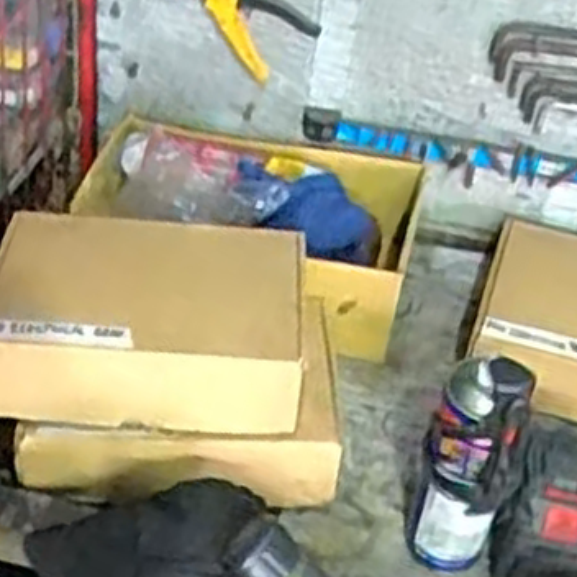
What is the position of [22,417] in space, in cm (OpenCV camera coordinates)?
(-22.1, 10.7, 91.4)

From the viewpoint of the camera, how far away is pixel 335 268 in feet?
3.549

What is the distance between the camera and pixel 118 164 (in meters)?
1.174

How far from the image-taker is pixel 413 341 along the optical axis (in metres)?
1.174

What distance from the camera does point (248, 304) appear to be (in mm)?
950

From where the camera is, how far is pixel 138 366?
901mm

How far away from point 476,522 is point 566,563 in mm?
79

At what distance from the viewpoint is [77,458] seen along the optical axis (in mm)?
929

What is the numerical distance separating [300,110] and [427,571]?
0.531 meters

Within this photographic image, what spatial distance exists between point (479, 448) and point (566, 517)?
11.1 cm

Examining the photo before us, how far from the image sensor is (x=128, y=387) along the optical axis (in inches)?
35.78

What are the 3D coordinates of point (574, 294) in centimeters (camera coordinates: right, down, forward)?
(29.0, 0.6, 114.9)

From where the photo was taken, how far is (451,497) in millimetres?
886

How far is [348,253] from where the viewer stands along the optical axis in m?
1.147

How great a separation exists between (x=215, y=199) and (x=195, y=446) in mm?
321

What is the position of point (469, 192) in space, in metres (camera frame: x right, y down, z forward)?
(0.201, -0.107, 1.257)

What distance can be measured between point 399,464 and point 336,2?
1.598 ft
